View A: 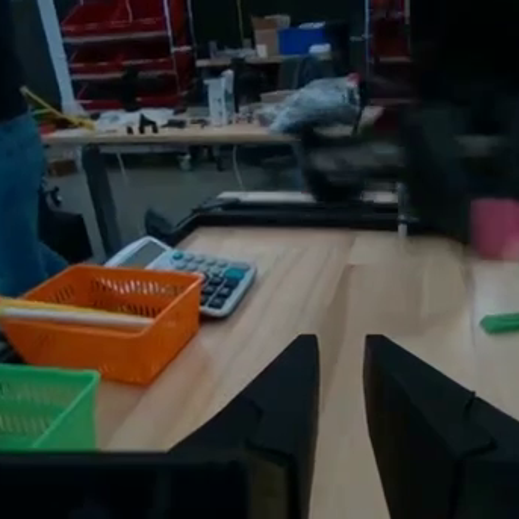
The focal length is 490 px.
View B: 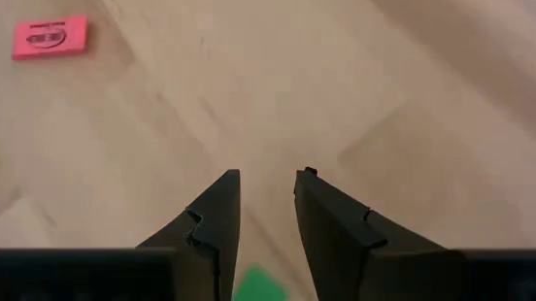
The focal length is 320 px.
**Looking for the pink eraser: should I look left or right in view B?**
left

